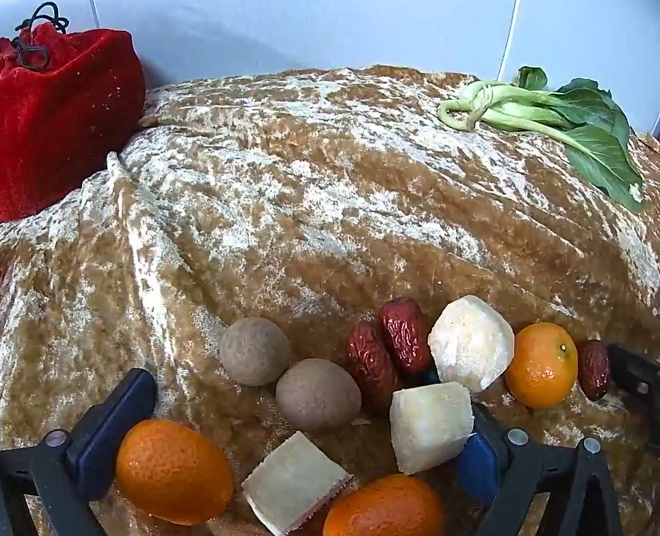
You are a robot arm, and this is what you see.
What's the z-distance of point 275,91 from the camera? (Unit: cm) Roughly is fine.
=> about 20 cm
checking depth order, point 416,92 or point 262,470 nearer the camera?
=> point 262,470
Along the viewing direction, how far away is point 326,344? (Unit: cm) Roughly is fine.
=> about 10 cm
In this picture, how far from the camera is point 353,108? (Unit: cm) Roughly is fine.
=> about 19 cm
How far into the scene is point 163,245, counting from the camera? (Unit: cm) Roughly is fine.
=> about 11 cm
